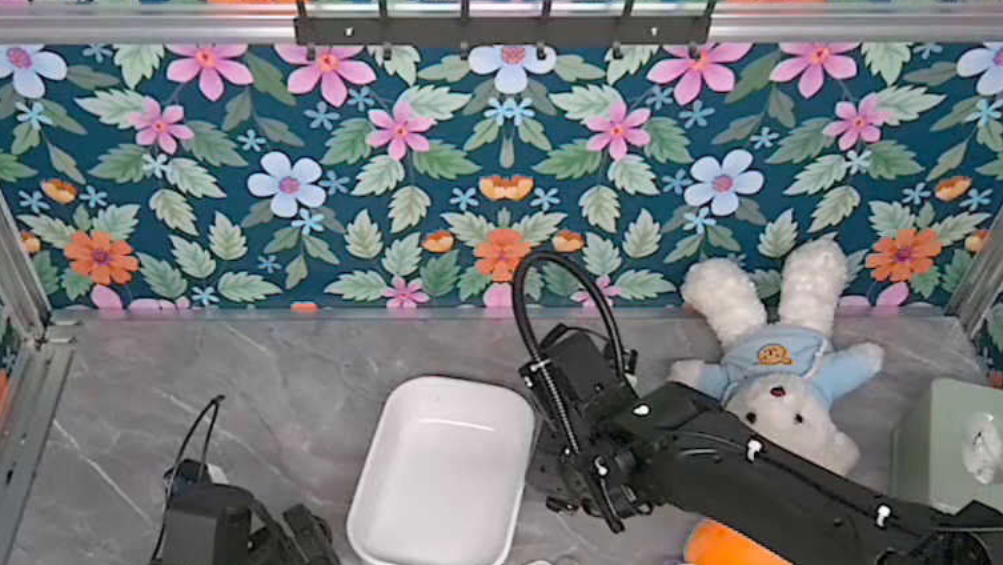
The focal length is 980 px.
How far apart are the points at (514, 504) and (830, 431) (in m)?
0.345
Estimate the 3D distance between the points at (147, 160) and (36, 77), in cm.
13.8
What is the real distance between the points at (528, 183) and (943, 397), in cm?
50.4
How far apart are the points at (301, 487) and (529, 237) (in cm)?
40.7
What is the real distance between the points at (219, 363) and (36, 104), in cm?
34.3
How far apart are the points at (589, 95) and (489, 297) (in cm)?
30.1
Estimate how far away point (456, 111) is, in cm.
104.7
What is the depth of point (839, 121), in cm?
105.8
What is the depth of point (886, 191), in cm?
112.6
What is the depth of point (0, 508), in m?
1.080
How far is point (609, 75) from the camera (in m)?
1.016
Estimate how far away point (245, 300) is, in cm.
125.3
